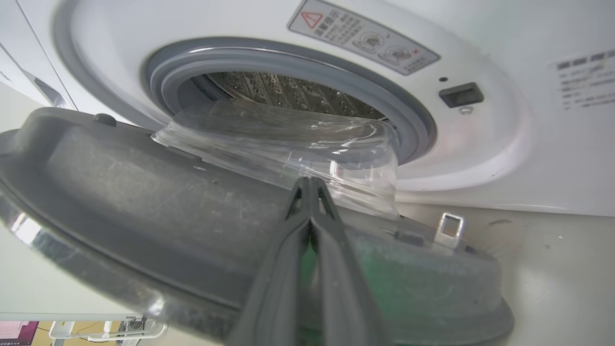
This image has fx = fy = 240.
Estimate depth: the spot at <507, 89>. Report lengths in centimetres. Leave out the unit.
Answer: 13.6
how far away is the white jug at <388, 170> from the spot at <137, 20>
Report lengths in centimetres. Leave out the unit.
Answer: Not in frame.
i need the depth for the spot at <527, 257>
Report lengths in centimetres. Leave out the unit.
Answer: 45.4
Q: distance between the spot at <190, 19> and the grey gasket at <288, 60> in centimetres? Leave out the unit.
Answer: 6.6
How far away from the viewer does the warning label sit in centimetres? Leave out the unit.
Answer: 12.9
